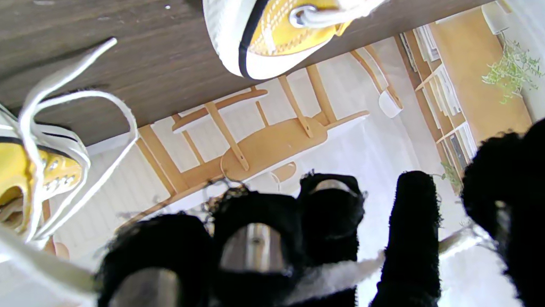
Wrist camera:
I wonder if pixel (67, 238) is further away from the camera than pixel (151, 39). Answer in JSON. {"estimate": true}
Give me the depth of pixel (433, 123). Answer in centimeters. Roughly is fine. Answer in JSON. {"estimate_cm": 53}
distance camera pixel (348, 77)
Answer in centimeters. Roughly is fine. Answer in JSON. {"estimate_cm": 49}
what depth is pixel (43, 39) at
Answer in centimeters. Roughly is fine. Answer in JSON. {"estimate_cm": 13}
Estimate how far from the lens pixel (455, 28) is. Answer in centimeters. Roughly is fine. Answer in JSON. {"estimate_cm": 53}
